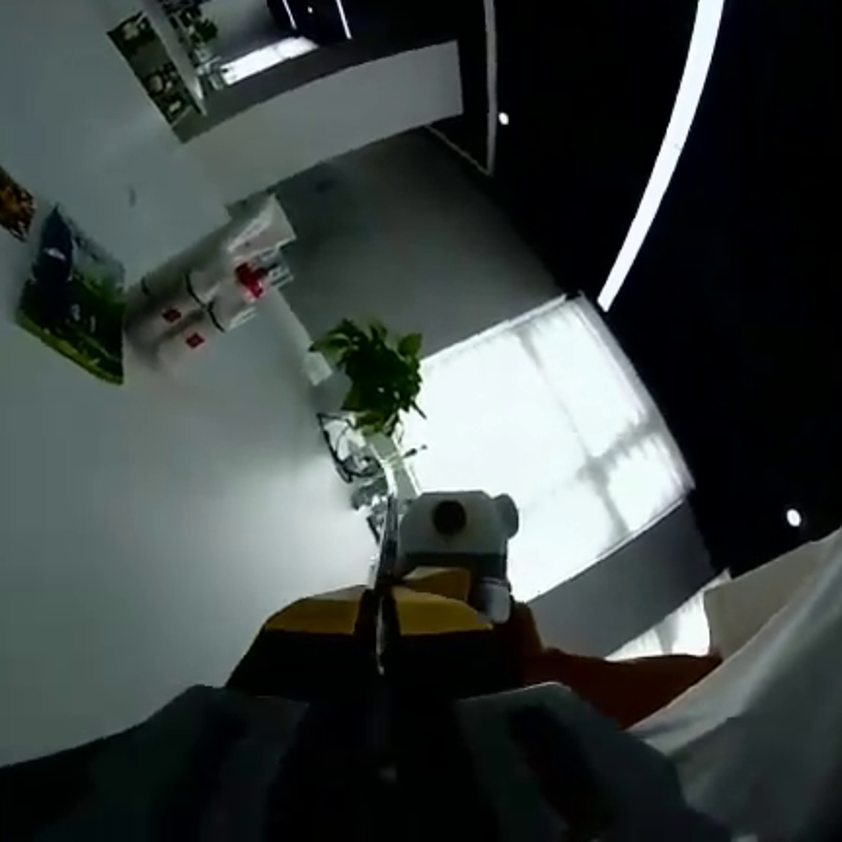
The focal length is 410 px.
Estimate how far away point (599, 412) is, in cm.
260.9
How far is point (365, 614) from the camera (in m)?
0.092
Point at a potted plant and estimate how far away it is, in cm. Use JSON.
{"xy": [381, 365], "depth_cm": 125.3}
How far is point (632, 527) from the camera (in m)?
2.354
